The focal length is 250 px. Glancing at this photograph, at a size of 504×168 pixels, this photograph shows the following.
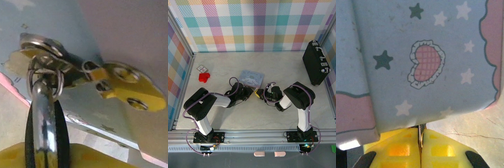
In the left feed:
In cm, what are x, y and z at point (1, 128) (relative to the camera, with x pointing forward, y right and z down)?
(11.6, -3.9, 2.1)

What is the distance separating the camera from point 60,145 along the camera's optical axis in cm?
7.2

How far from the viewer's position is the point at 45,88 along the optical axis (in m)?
0.068

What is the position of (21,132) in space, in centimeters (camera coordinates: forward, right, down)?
(13.1, -3.3, 2.6)

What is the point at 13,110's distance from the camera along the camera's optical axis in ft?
0.399

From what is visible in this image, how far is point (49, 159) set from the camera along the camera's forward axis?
0.205ft

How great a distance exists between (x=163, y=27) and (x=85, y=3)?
0.013 m

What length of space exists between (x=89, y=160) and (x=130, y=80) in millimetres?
27

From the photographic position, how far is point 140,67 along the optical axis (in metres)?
0.055

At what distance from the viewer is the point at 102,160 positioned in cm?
7.3

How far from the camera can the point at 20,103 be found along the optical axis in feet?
0.411

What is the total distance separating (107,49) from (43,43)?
0.017 m

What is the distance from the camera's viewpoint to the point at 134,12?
41mm

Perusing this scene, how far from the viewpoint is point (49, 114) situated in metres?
0.065

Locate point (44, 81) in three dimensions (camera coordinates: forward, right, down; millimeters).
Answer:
(69, -11, -1)
